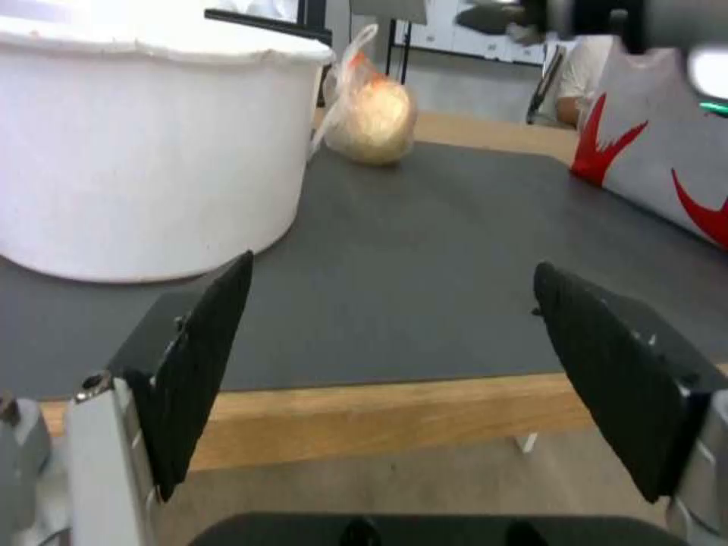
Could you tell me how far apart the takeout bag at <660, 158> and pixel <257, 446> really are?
It's about 0.454 meters.
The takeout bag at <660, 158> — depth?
0.388 meters or so.
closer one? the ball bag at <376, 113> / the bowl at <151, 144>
The bowl is the nearer one.
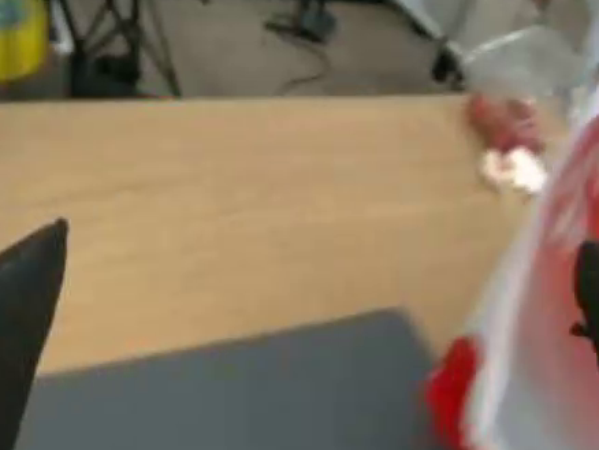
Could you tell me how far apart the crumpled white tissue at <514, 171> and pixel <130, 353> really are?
It's about 0.481 meters.
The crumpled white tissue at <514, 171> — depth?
0.745 meters or so.
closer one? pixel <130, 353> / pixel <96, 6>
Pixel <130, 353> is the nearer one.
